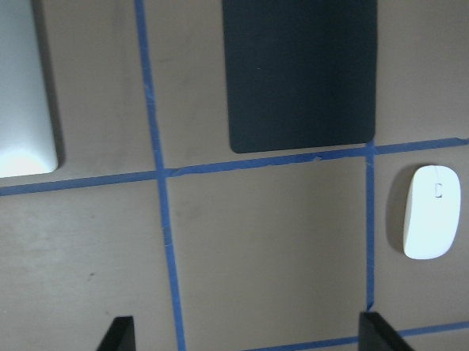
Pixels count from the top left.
The gripper's remaining advance to be level with the mouse is 26 cm.
Aligning the claw with the mouse in the gripper frame takes 23 cm to the right and 1 cm up.
